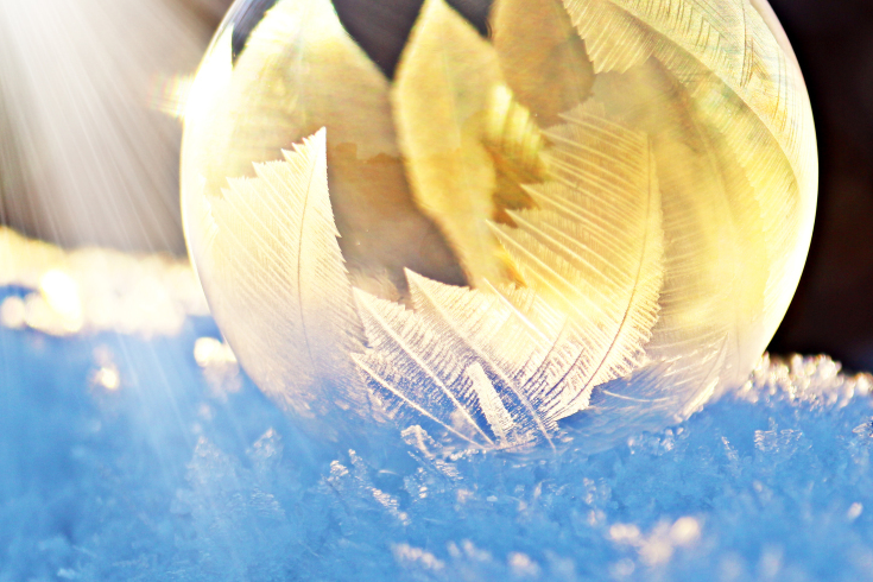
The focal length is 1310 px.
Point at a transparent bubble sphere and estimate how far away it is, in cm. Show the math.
Position in the image: (498, 164)
Edges: (182, 188), (810, 139)
Apparent size = sqrt((810 - 182)**2 + (188 - 139)**2) = 630 px
True size ~ 5.9 cm
Distance from the camera = focal length * true size / apparent size = 1310 * 5.9 / 630 = 12.3 cm
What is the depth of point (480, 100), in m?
0.117
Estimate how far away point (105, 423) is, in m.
0.155
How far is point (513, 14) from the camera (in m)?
0.119
